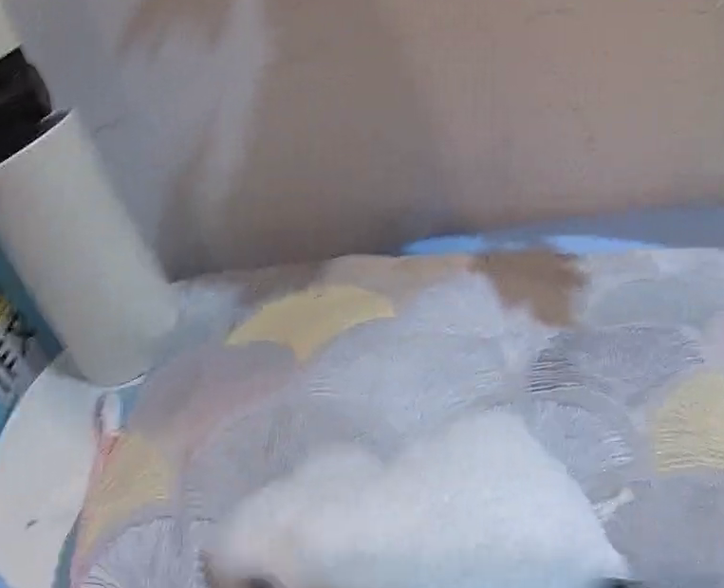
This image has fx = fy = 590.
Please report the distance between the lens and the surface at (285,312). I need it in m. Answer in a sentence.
From the viewpoint of this photo, the surface at (285,312) is 0.205 m away.
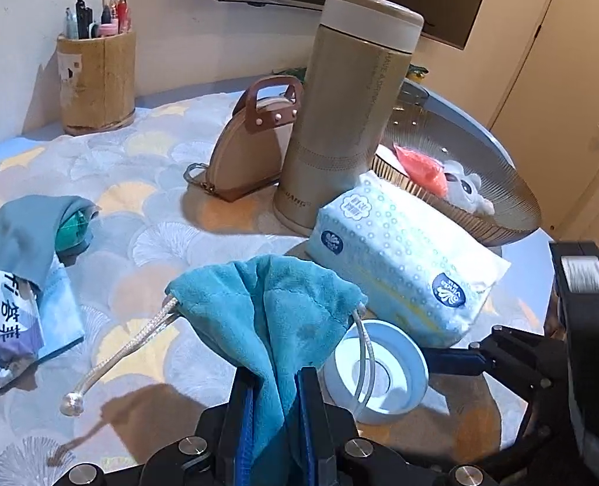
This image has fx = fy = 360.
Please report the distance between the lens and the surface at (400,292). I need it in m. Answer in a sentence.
From the viewpoint of this photo, the surface at (400,292) is 0.225 m away.
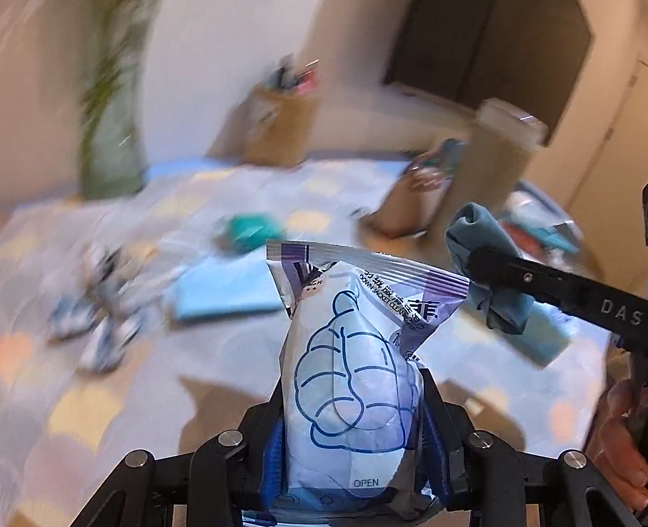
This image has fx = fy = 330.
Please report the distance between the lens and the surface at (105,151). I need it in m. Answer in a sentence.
From the viewpoint of this photo, the surface at (105,151) is 0.302 m away.
